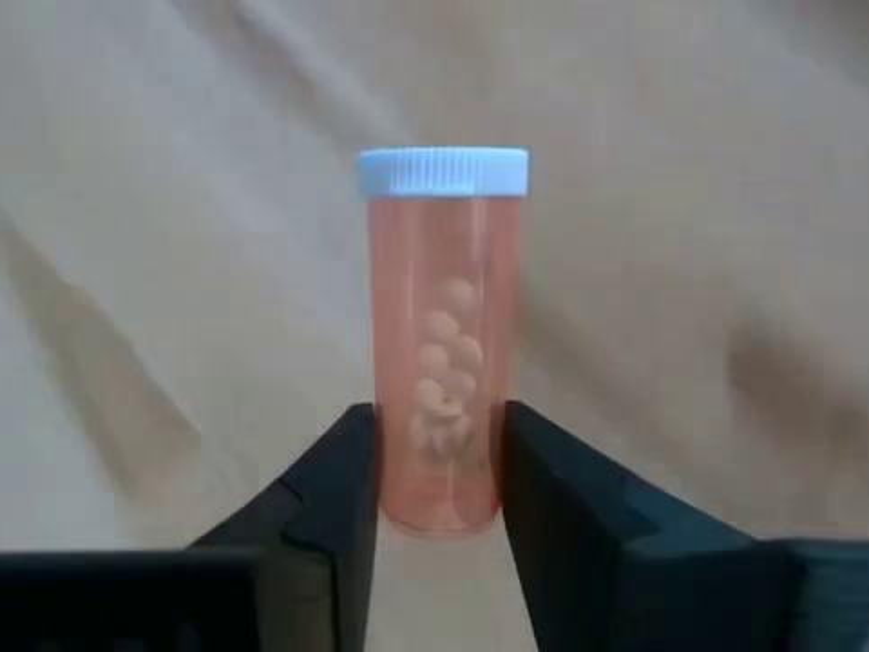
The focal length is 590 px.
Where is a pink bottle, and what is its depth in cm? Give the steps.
Pixel: (444, 191)
Edge pixels: (442, 147), (442, 535)
Span in pixels = 535 - 147 = 388 px
True span ≈ 6.1 cm
Depth = focal length × true span / span in pixels = 590 × 6.1 / 388 = 9.3 cm
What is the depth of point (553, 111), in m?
0.14
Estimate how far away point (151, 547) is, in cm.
16.2
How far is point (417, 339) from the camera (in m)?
0.09
